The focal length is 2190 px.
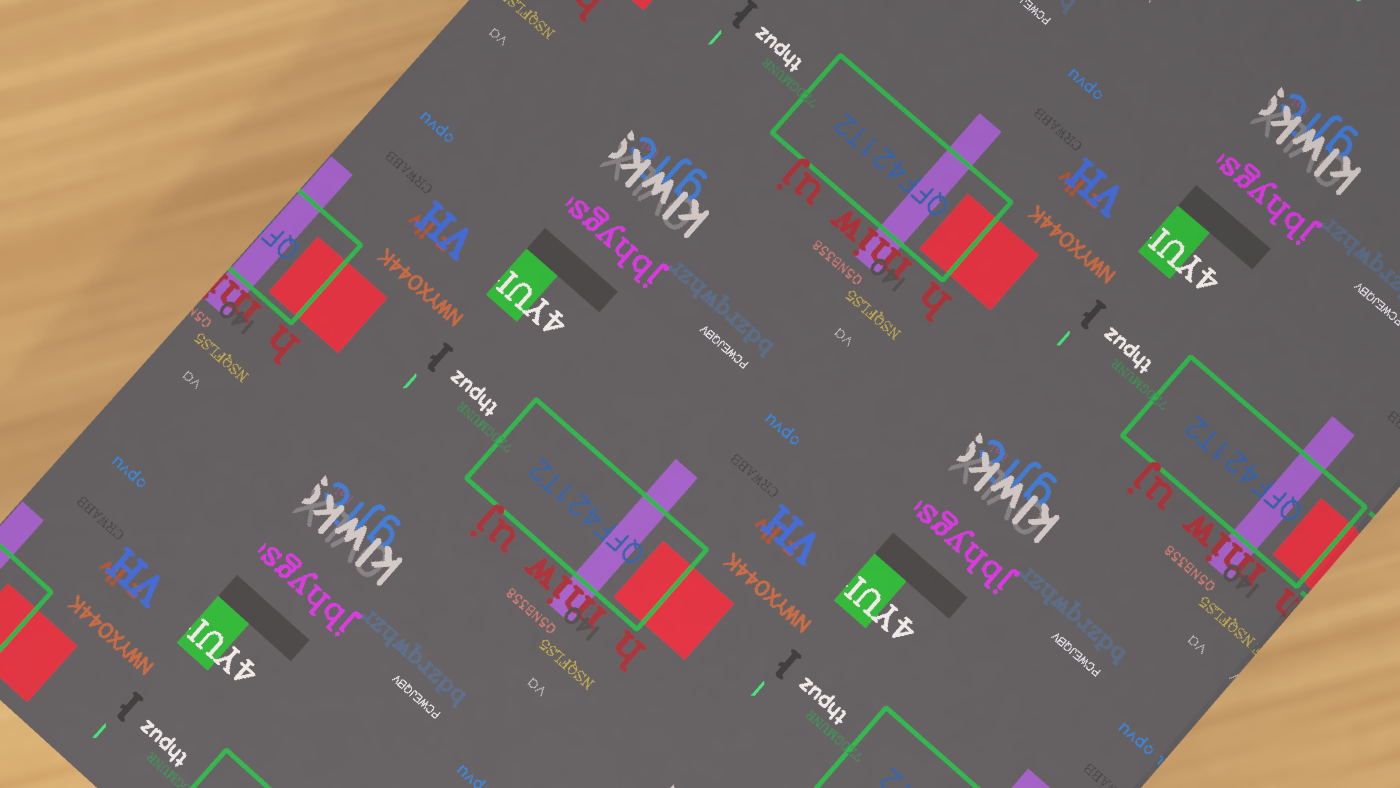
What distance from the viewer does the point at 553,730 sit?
0.956 ft

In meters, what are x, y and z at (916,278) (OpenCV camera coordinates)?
(0.029, -0.016, 0.295)

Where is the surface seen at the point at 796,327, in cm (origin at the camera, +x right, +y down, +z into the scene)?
(1.3, -0.9, 29.5)

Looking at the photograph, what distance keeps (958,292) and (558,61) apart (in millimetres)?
63

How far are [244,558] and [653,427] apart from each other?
0.057 metres

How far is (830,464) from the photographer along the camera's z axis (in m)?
0.293

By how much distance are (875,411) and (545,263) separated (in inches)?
1.92

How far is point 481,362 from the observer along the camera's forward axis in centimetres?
29.5

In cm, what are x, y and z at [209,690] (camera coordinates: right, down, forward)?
(-6.5, 4.0, 29.2)

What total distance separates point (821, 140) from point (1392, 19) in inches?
3.11

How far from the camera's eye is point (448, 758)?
29.1cm

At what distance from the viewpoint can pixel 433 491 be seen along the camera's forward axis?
0.294 metres

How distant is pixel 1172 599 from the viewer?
29.1cm

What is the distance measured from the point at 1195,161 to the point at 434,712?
0.413 ft

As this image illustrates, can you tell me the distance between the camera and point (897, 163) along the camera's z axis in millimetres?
296

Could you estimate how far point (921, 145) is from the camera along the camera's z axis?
29.6 cm

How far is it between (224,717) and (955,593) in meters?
0.099

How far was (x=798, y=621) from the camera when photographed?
0.292 meters
